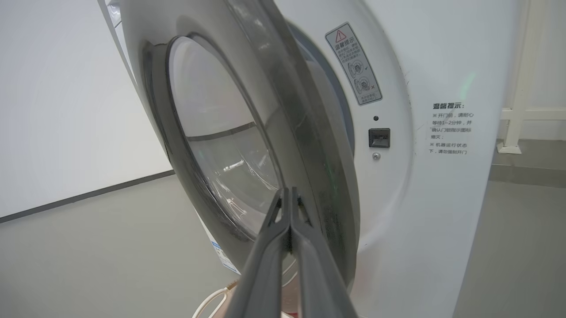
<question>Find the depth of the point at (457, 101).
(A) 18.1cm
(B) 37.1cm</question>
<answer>(A)</answer>
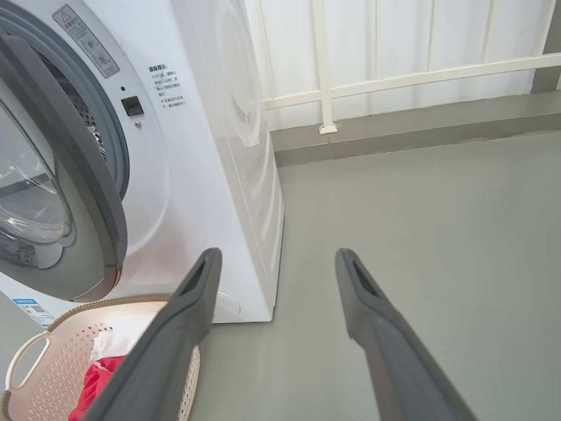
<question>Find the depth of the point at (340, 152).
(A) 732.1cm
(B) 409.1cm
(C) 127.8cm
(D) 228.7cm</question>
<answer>(C)</answer>
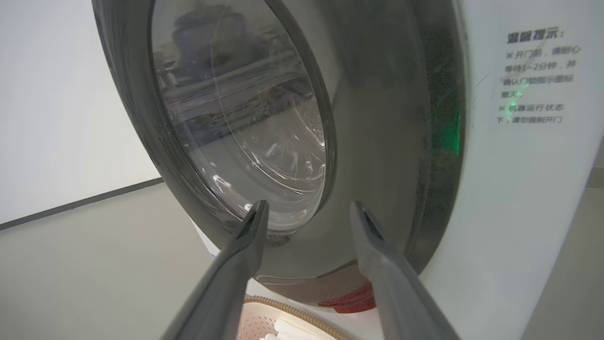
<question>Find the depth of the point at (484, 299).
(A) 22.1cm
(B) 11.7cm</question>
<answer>(A)</answer>
